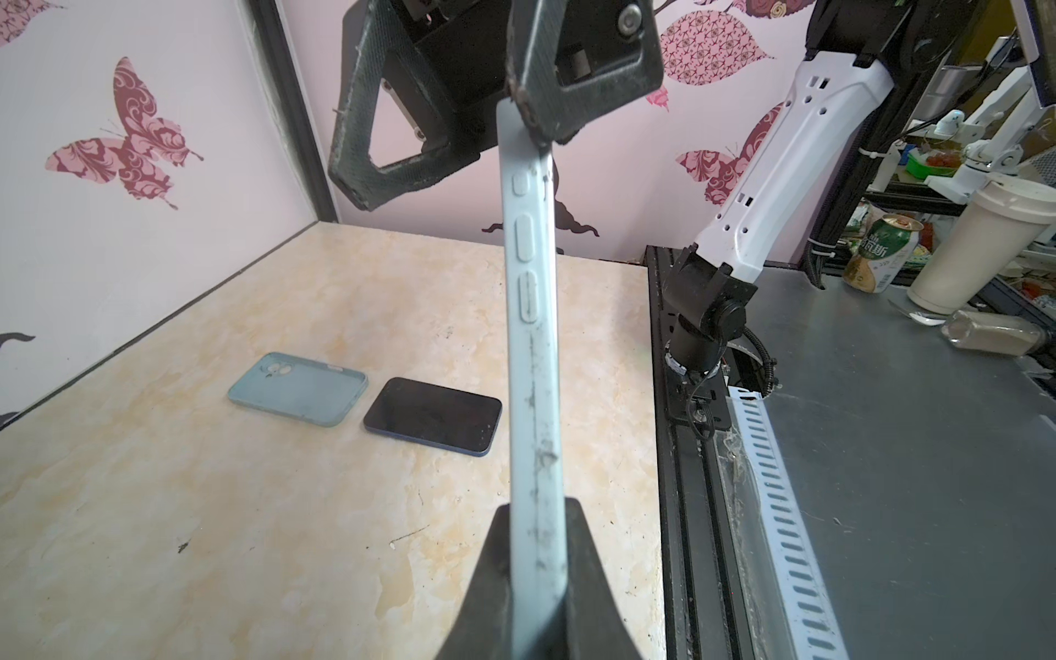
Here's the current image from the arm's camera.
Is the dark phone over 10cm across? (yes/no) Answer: No.
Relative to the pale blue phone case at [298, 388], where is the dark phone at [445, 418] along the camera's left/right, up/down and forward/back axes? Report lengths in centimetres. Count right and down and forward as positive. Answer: (18.9, 2.5, -3.2)
